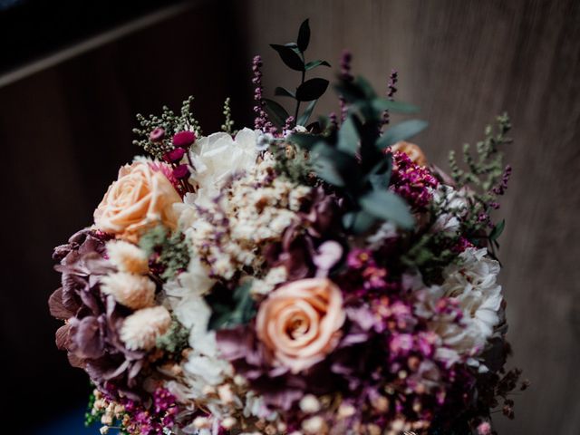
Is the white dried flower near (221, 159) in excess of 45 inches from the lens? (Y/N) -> N
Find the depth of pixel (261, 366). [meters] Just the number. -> 0.418
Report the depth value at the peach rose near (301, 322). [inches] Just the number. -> 16.7
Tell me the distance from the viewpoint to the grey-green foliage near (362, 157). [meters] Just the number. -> 0.447
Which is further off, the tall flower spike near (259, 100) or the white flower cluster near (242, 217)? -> tall flower spike
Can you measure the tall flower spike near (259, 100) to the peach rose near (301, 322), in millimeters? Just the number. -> 166
